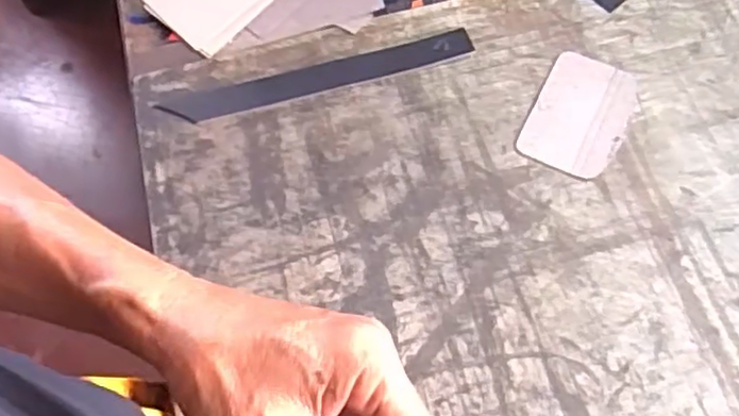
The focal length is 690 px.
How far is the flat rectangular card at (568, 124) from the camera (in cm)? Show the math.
Edge pixels: (604, 62), (556, 170)
Physical size ≈ 10.8 cm
Size in pixels = √((604 - 556)² + (170 - 62)²) = 118 px
Depth = focal length × physical size / size in pixels = 690 × 10.8 / 118 = 63.2 cm
